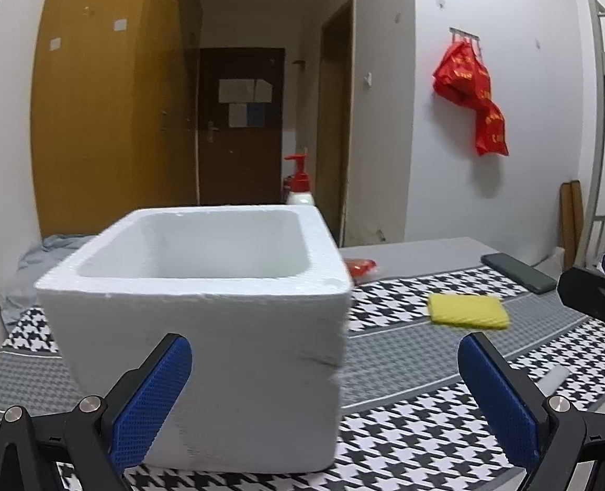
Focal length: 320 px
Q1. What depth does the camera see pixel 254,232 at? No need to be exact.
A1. 29 centimeters.

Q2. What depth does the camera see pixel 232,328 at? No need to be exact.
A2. 15 centimeters.

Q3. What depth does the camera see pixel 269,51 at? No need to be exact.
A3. 337 centimeters.

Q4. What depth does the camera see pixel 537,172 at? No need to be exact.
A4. 162 centimeters.

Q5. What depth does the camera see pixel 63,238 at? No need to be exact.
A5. 124 centimeters.

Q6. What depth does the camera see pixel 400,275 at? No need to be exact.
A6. 53 centimeters.

